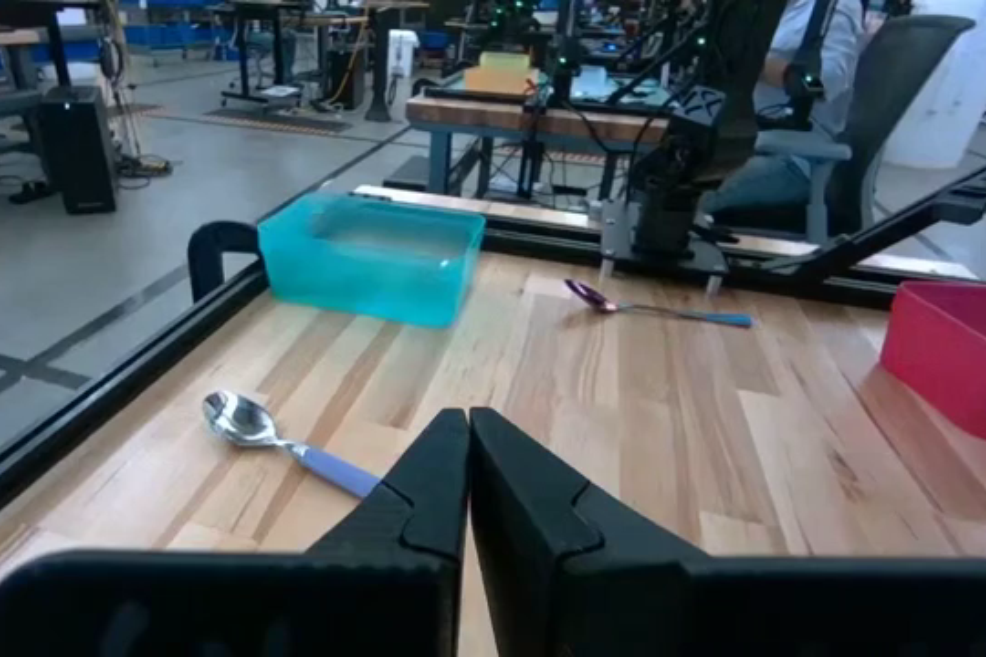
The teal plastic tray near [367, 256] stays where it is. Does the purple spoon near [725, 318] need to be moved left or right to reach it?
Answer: left
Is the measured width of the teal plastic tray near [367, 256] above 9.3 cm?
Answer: yep
